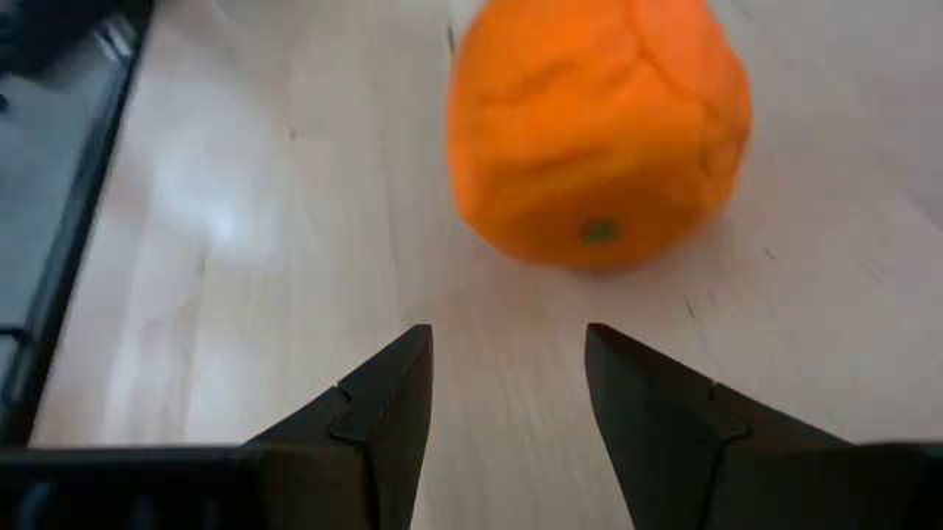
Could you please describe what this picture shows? A dark two-fingered gripper is open over a pale wooden surface, with a rounded, wrinkled orange object that resembles an orange fruit just beyond it.
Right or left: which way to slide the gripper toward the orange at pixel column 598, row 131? right
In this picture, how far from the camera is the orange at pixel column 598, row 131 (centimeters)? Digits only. 9.0
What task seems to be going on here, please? The gripper seems to be approaching the round orange object, perhaps to pick it up, or it may have just let it go.
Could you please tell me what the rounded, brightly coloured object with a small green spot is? It looks like an orange, possibly a soft toy one.
